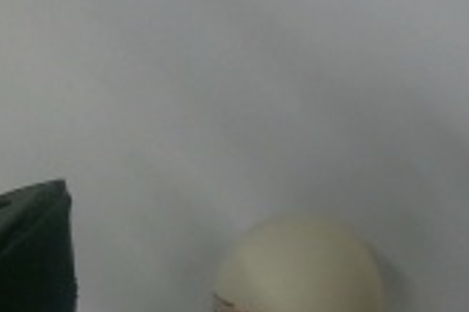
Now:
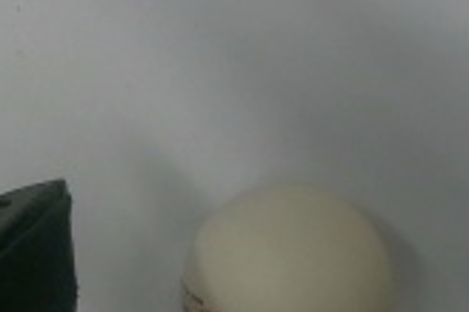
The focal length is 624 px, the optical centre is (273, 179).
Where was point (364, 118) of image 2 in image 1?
[354, 164]
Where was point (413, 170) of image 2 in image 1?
[396, 205]
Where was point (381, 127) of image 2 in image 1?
[369, 170]
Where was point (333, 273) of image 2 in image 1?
[336, 277]
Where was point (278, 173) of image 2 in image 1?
[285, 210]
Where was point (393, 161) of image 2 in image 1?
[379, 198]
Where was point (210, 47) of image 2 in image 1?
[226, 109]
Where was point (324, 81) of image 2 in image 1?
[320, 135]
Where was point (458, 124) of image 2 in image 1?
[432, 166]
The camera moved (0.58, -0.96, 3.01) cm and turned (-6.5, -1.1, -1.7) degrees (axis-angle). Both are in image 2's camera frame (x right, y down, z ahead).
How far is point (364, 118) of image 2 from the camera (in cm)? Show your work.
Match in image 1: (354, 164)
Lens distortion: small
With the camera's turn undone = (354, 164) rotated by (6.5, 1.1, 1.7) degrees = (368, 95)
Parallax in y = 95 − 118 = -23 px
Pixels from centre = 95 − 179 = -84 px
Depth = (focal length × move down − pixels from centre × move ahead) / parallax = (624 × (-0.96) − (-84) × 3.01) / (-23) = (-599.04 − (-252.84)) / (-23) = -346.2 / (-23) = 15.1 cm
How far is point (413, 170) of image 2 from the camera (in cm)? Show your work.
Match in image 1: (396, 205)
Lens distortion: small
With the camera's turn undone = (396, 205) rotated by (6.5, 1.1, 1.7) degrees = (409, 138)
Parallax in y = 138 − 170 = -32 px
Pixels from centre = 138 − 179 = -41 px
Depth = (focal length × move down − pixels from centre × move ahead) / parallax = (624 × (-0.96) − (-41) × 3.01) / (-32) = (-599.04 − (-123.41)) / (-32) = -475.63 / (-32) = 14.9 cm
